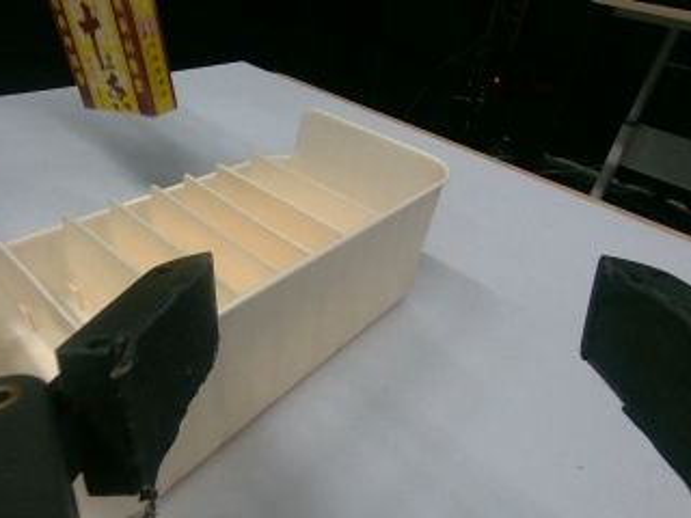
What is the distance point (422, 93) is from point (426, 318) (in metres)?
1.65

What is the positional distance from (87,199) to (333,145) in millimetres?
201

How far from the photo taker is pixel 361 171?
1.003ft

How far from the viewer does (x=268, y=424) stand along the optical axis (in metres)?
0.23

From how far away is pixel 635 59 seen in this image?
64.19 inches

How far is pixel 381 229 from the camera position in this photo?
215 millimetres

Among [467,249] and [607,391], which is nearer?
[607,391]

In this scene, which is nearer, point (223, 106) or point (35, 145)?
point (35, 145)

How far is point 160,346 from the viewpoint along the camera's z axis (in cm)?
7.2

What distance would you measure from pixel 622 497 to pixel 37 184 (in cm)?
44.0

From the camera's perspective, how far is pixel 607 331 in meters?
0.09

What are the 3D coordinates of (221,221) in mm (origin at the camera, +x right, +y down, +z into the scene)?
(-72, -22, 276)

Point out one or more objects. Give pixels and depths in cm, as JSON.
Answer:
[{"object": "tray", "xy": [361, 260], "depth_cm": 21.7}, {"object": "box", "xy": [117, 55], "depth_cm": 29.7}]

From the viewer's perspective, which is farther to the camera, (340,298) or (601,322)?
(340,298)

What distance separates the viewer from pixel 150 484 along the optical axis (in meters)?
0.07

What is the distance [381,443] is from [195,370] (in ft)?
0.53

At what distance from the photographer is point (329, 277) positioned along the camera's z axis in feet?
0.66

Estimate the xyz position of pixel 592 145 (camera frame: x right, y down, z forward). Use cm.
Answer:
(97.9, -45.0, 183.4)
